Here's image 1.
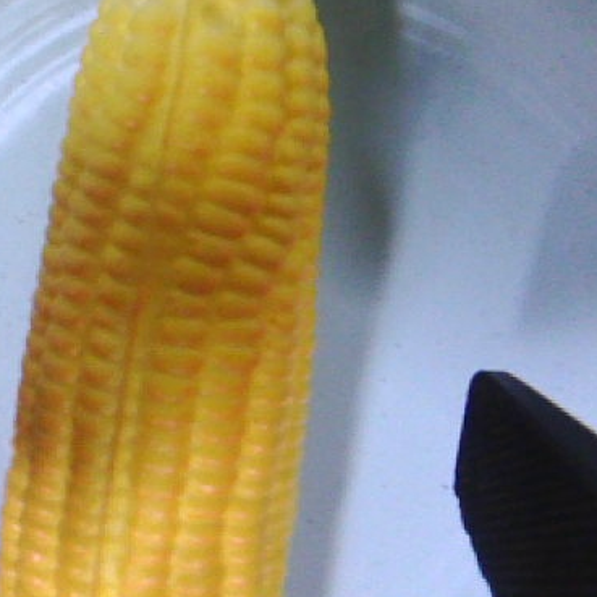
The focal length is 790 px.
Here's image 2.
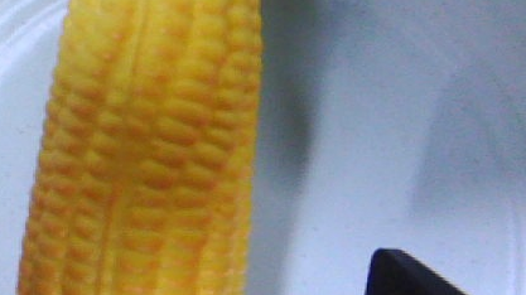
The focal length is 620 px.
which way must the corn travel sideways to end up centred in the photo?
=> Right
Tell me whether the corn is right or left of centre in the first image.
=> Left
